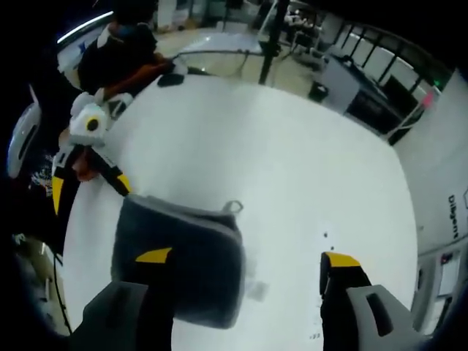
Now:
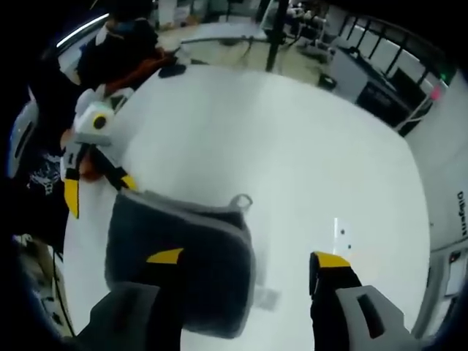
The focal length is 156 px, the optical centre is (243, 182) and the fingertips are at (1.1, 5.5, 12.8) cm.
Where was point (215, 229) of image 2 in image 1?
[209, 230]
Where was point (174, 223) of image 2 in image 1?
[174, 225]
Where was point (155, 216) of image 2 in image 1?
[158, 219]
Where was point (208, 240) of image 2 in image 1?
[203, 237]
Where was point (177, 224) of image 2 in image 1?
[176, 226]
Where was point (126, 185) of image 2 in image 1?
[124, 185]
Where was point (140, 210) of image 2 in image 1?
[145, 213]
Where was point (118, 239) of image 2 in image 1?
[125, 239]
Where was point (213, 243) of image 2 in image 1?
[208, 240]
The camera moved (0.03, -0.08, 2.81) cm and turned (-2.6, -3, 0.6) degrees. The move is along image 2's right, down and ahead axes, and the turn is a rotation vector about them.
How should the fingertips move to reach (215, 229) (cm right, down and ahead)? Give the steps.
Match in image 1: (209, 230)
Lens distortion: small
Without the rotation = (209, 230) rotated by (2.6, 3, -0.6) degrees = (218, 222)
Parallax in y = 222 - 229 = -7 px, too small to triangulate
Depth ~ 16.9 cm
Right of the camera ~ -3.3 cm
Down from the camera ~ 5.3 cm
From the fingertips = (right, down, depth) - fingertips = (-3.3, 5.3, 16.9) - (1.1, 5.5, 12.8) = (-4.4, -0.2, 4.1) cm
Between the fingers? no
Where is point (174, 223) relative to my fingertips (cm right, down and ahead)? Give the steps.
Match in image 1: (174, 225)
Lens distortion: small
Without the rotation = (174, 225) rotated by (2.6, 3, -0.6) degrees = (185, 217)
Parallax in x = 185 - 174 = 11 px
Pixels from centre = 185 - 243 = -58 px
Depth = (focal length * move right - pixels from centre * move ahead) / parallax = (156 * 0.03 - (-58) * 2.81) / 11 = (4.68 - (-162.98)) / 11 = 167.66 / 11 = 15.2 cm
Right of the camera ~ -7.6 cm
Down from the camera ~ 4.4 cm
From the fingertips = (right, down, depth) - fingertips = (-7.6, 4.4, 15.2) - (1.1, 5.5, 12.8) = (-8.7, -1.1, 2.4) cm
Between the fingers? no
